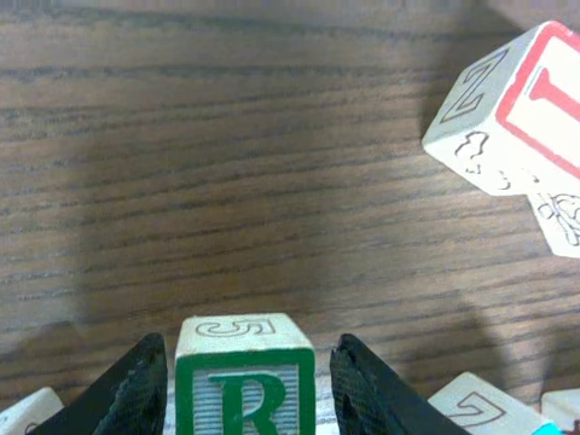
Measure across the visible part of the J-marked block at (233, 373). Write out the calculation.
Actual size ≈ 2.7 cm
Edges: (175, 373), (313, 373)
Size in the image = 313 - 175 = 138 px
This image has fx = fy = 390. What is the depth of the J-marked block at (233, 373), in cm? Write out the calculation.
Depth = focal length · actual size / size in the image = 390 · 2.7 / 138 = 7.6 cm
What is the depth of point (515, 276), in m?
0.123
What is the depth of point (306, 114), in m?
0.116
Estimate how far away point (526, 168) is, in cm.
9.6
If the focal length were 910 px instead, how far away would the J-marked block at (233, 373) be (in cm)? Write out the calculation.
Depth = focal length · actual size / size in the image = 910 · 2.7 / 138 = 17.8 cm
